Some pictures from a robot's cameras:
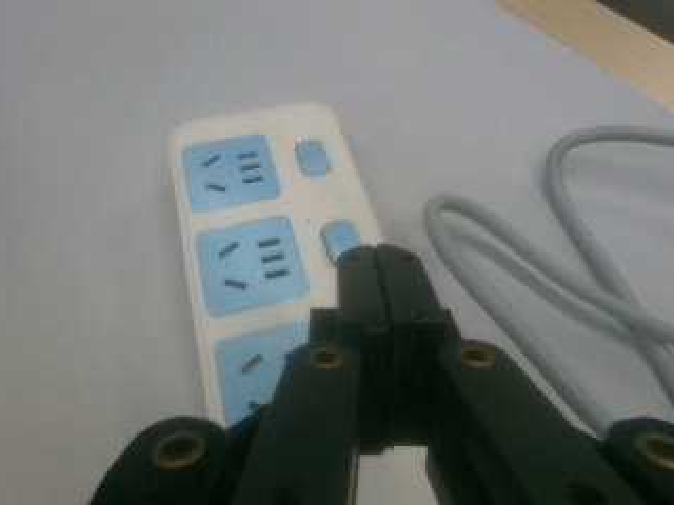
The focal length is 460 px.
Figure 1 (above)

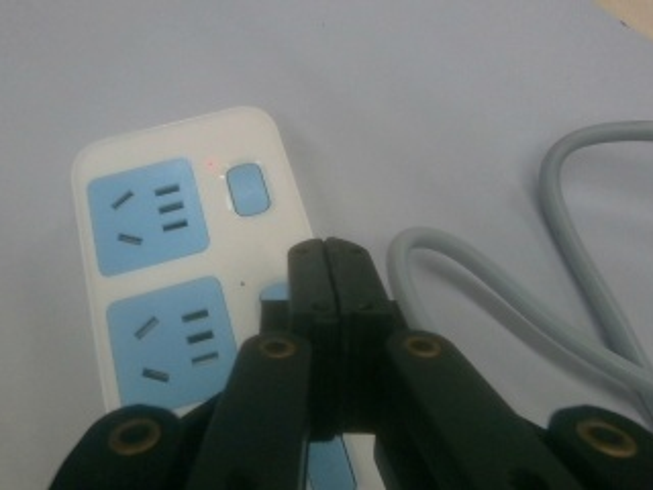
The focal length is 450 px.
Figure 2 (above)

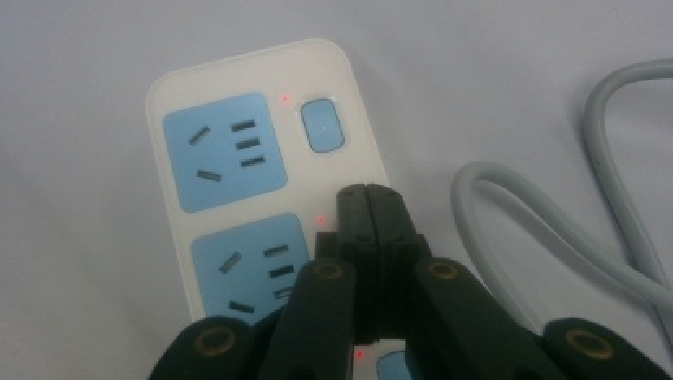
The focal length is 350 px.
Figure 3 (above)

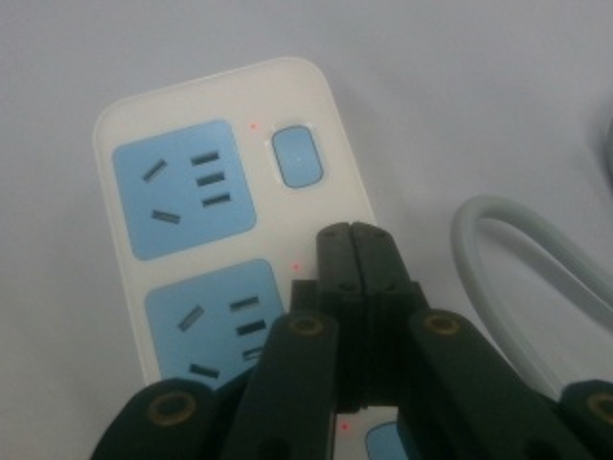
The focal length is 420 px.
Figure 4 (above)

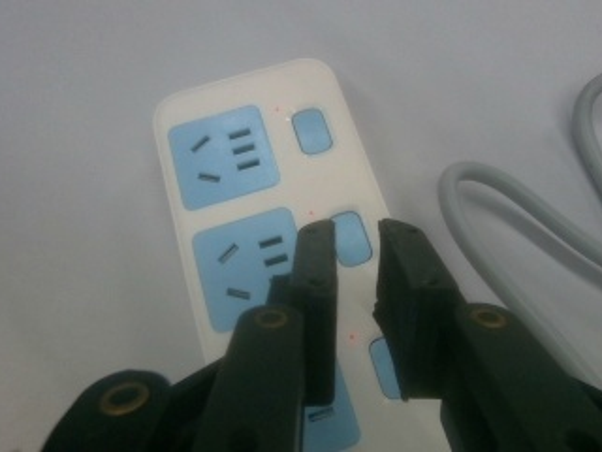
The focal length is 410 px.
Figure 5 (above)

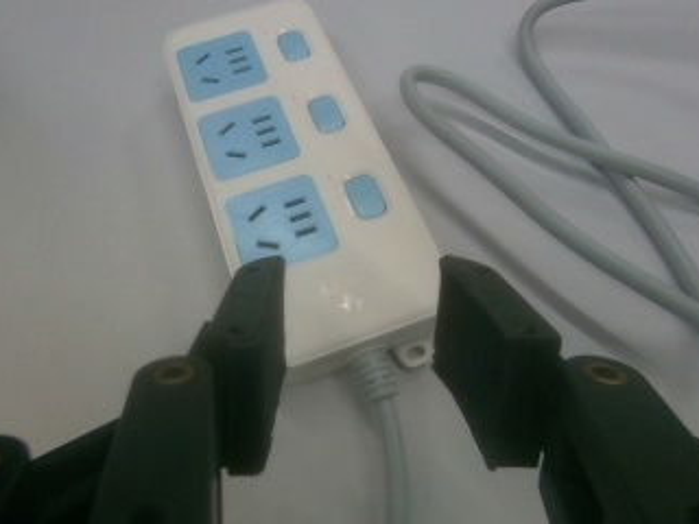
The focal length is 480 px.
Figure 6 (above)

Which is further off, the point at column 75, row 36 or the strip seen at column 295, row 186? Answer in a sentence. Checking the point at column 75, row 36 against the strip seen at column 295, row 186, the farther from the camera turns out to be the point at column 75, row 36.
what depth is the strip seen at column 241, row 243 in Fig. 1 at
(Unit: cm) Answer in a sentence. Seen from the camera, the strip seen at column 241, row 243 in Fig. 1 lies at a depth of 16.3 cm.
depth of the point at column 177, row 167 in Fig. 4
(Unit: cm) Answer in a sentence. The point at column 177, row 167 in Fig. 4 lies at roughly 11.6 cm from the camera.
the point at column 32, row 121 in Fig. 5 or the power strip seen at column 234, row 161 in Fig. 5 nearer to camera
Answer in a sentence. Comparing the point at column 32, row 121 in Fig. 5 and the power strip seen at column 234, row 161 in Fig. 5, the smaller distance from the camera belongs to the power strip seen at column 234, row 161 in Fig. 5.
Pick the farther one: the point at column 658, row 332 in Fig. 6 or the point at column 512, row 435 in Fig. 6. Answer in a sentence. In terms of distance to the camera, between the point at column 658, row 332 in Fig. 6 and the point at column 512, row 435 in Fig. 6 the larger belongs to the point at column 658, row 332 in Fig. 6.
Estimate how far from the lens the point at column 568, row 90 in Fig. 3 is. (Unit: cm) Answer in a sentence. The camera sees the point at column 568, row 90 in Fig. 3 at a depth of 15.5 cm.
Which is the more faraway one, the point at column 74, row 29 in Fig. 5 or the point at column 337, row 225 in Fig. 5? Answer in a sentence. Comparing the point at column 337, row 225 in Fig. 5 and the point at column 74, row 29 in Fig. 5, the more distant object is the point at column 74, row 29 in Fig. 5.
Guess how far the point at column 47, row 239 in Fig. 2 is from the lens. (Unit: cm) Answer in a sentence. In camera coordinates, the point at column 47, row 239 in Fig. 2 has a depth of 15.8 cm.
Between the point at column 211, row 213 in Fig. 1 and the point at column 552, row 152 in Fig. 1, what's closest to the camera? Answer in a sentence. Comparing the point at column 211, row 213 in Fig. 1 with the point at column 552, row 152 in Fig. 1, the nearer to the camera is the point at column 211, row 213 in Fig. 1.
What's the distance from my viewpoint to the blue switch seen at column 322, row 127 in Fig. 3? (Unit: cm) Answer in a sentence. In camera coordinates, the blue switch seen at column 322, row 127 in Fig. 3 has a depth of 11.7 cm.
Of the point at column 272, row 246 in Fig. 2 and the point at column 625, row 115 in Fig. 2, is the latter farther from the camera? yes
